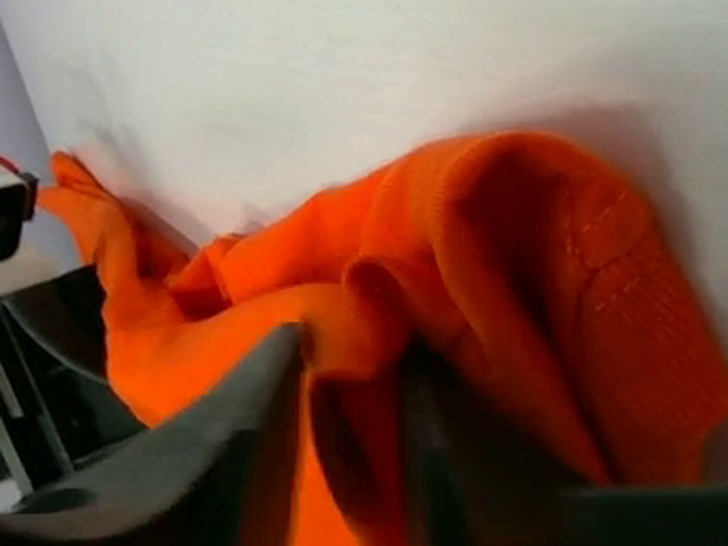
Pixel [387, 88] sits 13.8 cm from the camera.
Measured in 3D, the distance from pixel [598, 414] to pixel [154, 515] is 5.7 cm.
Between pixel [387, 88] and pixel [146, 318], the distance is 18.1 cm.
